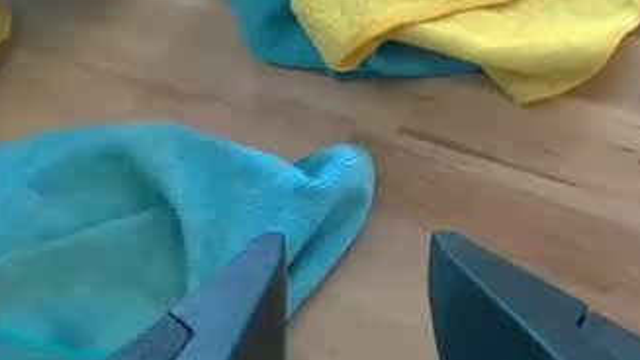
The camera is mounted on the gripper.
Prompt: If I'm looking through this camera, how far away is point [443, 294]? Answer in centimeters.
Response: 9.8 cm

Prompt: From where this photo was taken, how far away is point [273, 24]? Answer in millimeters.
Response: 365 mm

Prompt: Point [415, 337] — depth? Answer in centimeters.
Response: 27.6 cm

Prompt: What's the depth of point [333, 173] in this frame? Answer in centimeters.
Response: 28.6 cm

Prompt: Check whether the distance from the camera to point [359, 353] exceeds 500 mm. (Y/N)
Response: N

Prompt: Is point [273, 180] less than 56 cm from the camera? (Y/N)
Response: Y

